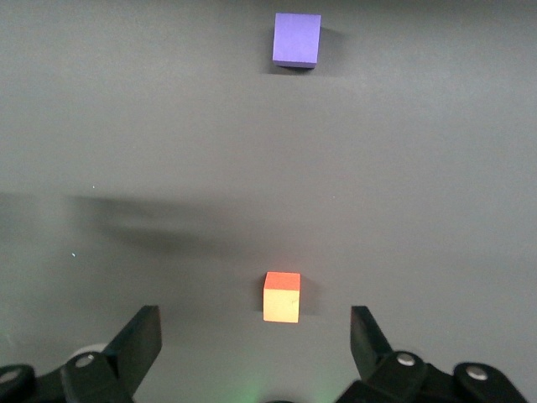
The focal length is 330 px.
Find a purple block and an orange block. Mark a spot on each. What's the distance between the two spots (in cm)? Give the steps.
Purple block: at (295, 39), depth ≈ 43.2 cm
Orange block: at (283, 297), depth ≈ 54.1 cm
Gap in the image plane ≈ 37.6 cm
Depth gap = 54.1 - 43.2 = 10.9 cm
Straight-line distance = √(gap in the image plane² + depth gap²) = √(37.6² + 10.9²) = 39.1 cm
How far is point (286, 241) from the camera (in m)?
0.576
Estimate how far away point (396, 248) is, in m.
0.560
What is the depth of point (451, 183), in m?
0.522
